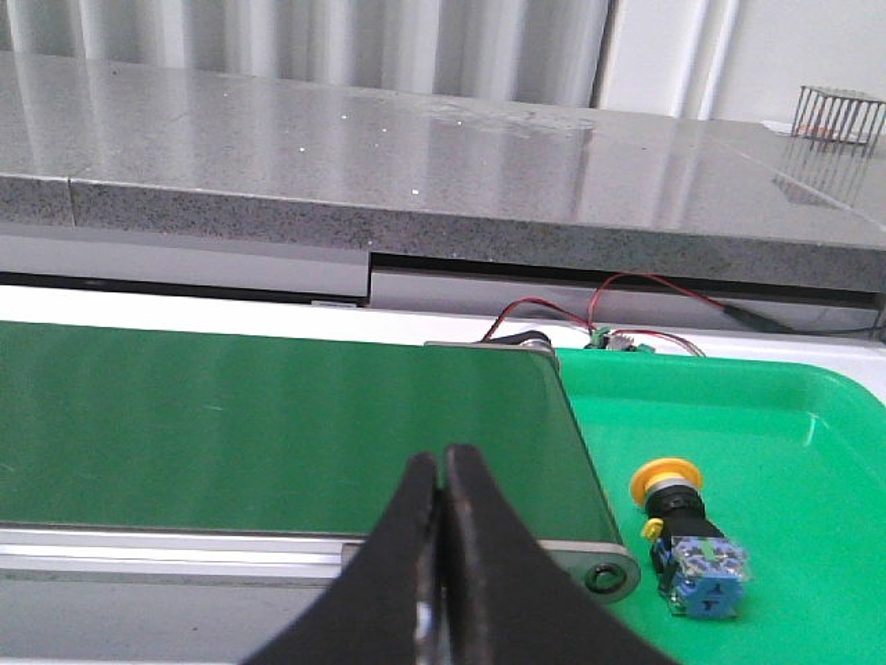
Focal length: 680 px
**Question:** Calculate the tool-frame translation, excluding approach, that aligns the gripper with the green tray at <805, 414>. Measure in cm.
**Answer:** right 25.0 cm and down 16.2 cm

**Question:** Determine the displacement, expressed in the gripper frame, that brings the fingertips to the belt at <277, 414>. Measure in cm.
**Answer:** left 7.9 cm, down 8.3 cm and forward 18.2 cm

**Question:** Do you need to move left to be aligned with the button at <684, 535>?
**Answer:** no

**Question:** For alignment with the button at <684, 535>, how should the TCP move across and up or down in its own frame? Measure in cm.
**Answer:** right 11.2 cm and down 14.0 cm

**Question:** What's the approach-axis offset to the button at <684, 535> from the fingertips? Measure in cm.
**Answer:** 17.0 cm

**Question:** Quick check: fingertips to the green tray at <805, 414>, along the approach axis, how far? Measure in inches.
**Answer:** 13.0 in

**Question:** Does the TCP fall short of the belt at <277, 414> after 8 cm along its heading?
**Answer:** yes

